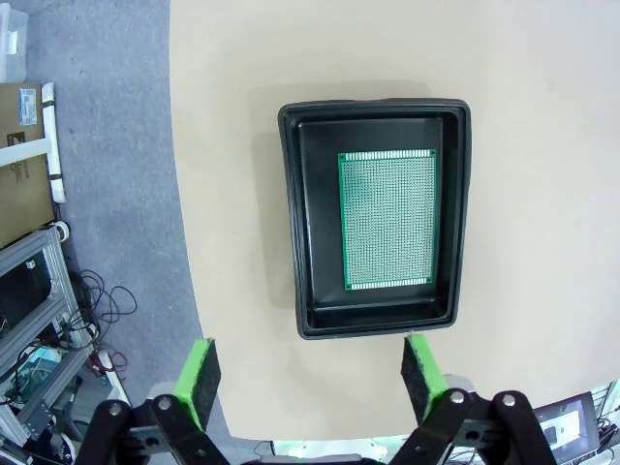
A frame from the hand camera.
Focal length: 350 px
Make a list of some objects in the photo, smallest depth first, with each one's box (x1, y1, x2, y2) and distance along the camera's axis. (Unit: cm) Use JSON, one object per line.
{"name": "black plastic tray", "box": [278, 99, 471, 339], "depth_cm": 25.7}
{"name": "green perforated circuit board", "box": [338, 149, 438, 291], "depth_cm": 27.5}
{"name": "black monitor", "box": [535, 392, 600, 464], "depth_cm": 51.7}
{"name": "cardboard box", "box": [0, 83, 54, 248], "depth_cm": 99.1}

